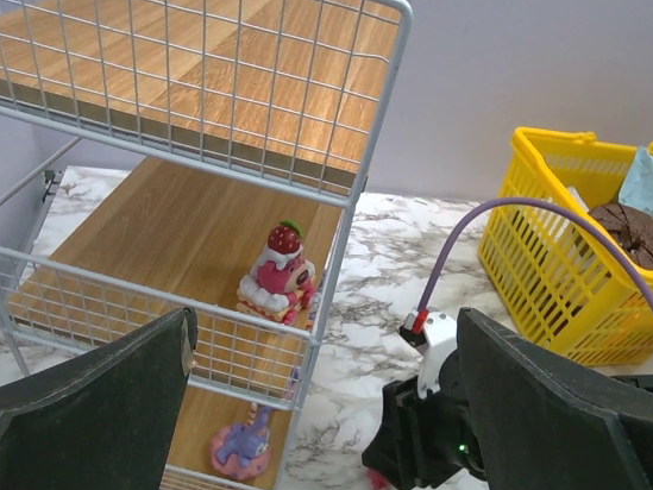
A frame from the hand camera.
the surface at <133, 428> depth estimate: 10.8 centimetres.
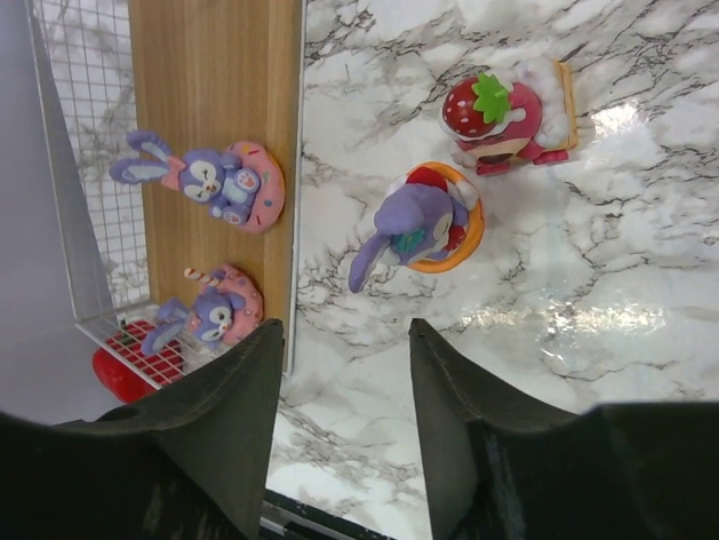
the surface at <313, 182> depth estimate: 30.5 centimetres.
